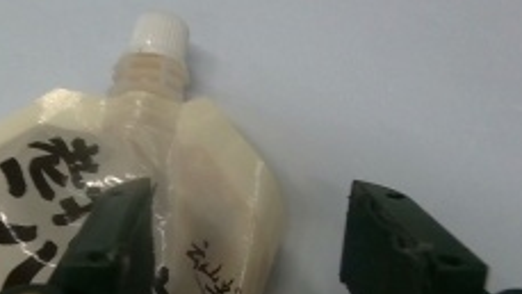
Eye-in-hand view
the white ribbed cap at pixel x=162, y=33 depth estimate:
14 cm
